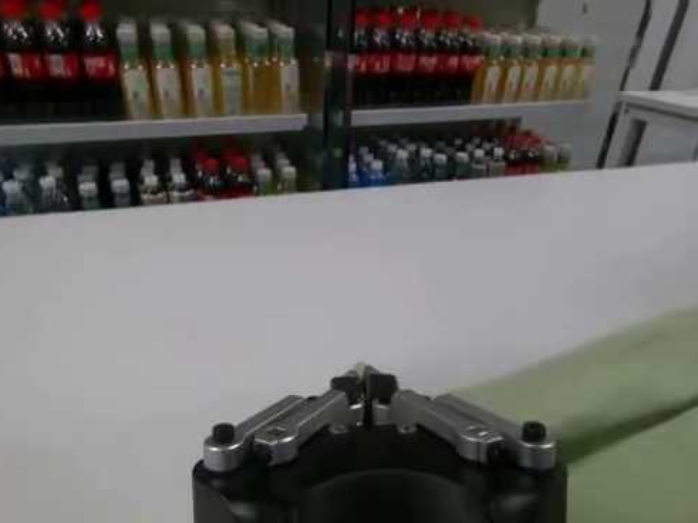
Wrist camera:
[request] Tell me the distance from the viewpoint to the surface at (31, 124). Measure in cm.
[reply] 97.9 cm.
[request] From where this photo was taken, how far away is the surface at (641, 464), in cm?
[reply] 25.0 cm.
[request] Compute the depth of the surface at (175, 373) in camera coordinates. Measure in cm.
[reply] 28.7 cm.
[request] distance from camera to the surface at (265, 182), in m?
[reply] 1.261 m.
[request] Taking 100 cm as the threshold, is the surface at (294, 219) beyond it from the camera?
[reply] Nope.
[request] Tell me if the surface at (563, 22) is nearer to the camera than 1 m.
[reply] Nope.
